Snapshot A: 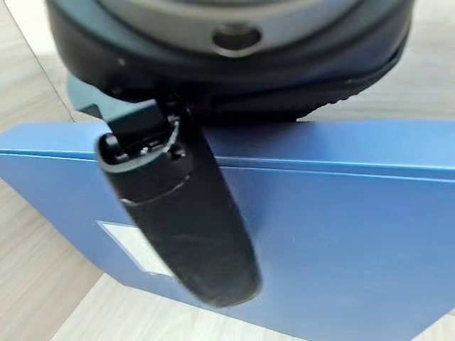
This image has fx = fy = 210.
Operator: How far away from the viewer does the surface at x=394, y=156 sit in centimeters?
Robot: 7.0 cm
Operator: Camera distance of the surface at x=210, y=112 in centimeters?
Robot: 7.5 cm
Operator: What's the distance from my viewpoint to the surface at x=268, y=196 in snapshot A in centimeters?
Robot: 8.7 cm
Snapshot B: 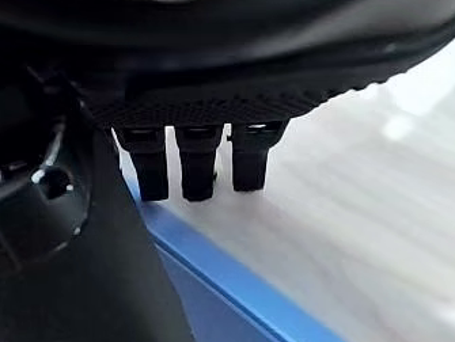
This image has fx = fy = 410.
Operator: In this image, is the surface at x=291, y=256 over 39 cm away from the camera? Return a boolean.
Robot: false
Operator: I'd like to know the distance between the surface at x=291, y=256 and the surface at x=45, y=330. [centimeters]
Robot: 13.9 cm
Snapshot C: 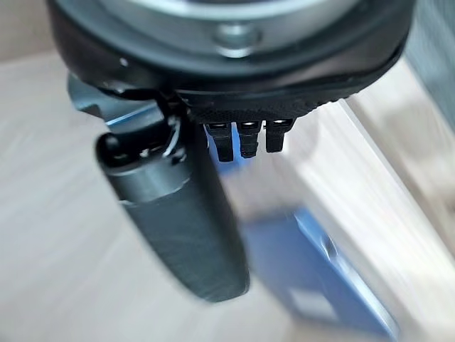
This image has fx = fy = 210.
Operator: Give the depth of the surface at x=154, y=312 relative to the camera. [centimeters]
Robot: 35.7 cm
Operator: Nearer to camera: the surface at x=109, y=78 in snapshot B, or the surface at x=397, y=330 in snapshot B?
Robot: the surface at x=109, y=78 in snapshot B
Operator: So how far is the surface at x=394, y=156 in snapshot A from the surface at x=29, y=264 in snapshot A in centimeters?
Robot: 31.2 cm
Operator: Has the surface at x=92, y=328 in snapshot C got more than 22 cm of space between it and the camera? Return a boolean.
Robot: true
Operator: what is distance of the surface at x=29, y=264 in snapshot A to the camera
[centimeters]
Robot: 21.9 cm
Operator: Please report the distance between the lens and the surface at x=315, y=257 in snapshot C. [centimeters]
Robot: 31.5 cm
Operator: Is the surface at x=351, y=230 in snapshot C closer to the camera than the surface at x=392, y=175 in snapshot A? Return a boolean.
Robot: false
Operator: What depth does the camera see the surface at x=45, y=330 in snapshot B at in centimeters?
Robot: 5.9 cm
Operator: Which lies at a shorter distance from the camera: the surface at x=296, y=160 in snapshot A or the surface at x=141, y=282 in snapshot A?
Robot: the surface at x=296, y=160 in snapshot A
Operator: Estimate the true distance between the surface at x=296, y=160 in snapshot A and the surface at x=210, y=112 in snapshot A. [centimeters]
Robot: 3.5 cm
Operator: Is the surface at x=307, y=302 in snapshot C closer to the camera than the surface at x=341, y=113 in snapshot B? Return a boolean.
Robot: false
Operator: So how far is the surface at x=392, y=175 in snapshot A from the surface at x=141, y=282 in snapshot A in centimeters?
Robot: 27.2 cm
